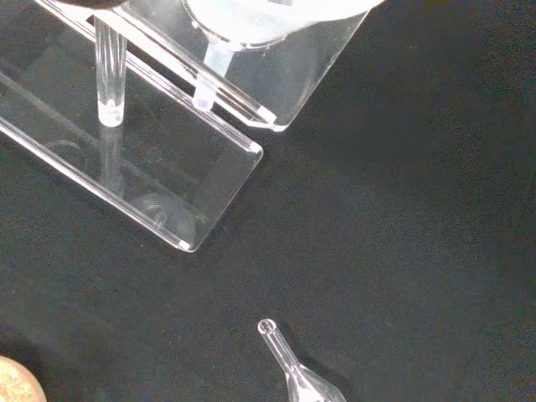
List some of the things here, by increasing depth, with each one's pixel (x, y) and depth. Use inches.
1. clear glass tube: [110, 45]; 10.5 in
2. round cork: [18, 383]; 10.8 in

